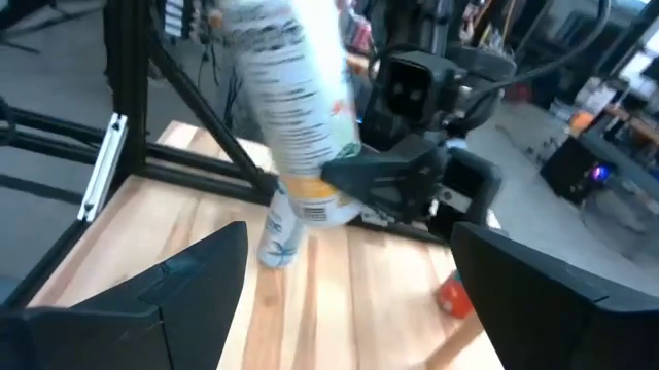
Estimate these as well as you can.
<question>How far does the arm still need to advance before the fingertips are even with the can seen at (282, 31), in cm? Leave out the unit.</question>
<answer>7.3</answer>
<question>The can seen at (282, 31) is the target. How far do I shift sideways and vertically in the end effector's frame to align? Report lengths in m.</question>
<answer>0.031 to the left, 0.067 up</answer>
